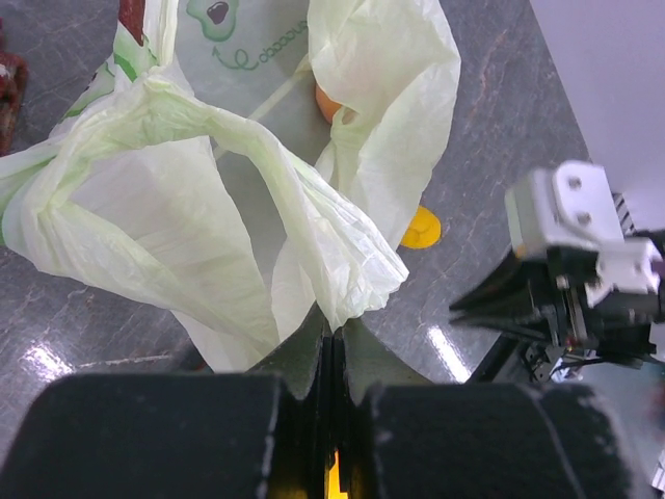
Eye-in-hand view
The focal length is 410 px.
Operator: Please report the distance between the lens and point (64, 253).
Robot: 0.136 metres, roughly.
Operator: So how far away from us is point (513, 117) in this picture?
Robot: Maybe 0.598 metres.
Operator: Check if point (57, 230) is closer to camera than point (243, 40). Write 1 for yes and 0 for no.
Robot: 1
